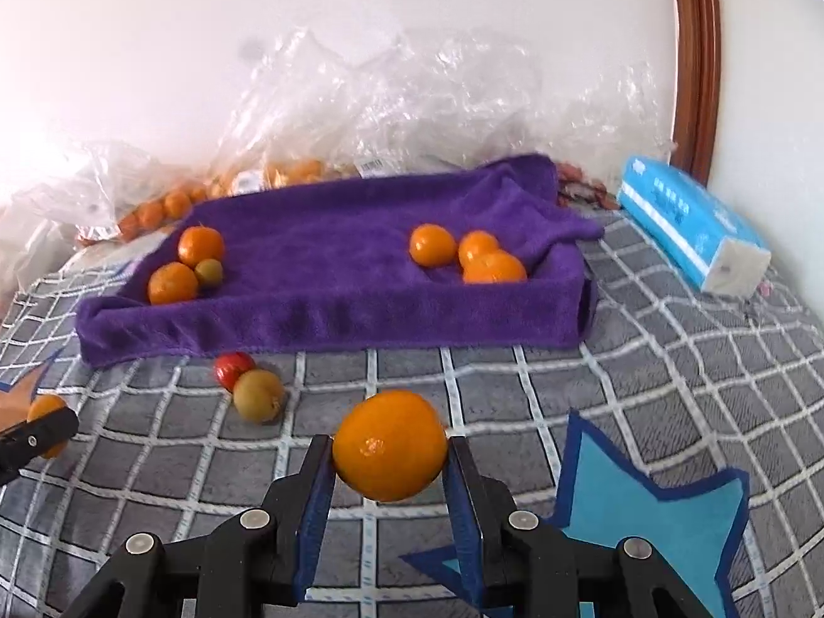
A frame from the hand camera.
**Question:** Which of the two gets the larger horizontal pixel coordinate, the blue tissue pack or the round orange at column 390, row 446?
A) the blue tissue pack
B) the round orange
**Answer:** A

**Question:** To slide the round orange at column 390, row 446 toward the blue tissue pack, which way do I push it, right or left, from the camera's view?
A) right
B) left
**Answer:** A

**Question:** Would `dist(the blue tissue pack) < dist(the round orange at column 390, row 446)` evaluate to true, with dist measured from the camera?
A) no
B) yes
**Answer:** A

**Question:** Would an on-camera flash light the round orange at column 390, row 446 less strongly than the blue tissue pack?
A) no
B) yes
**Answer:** A

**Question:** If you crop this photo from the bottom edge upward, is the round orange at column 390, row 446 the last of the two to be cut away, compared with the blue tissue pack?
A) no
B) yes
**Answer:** A

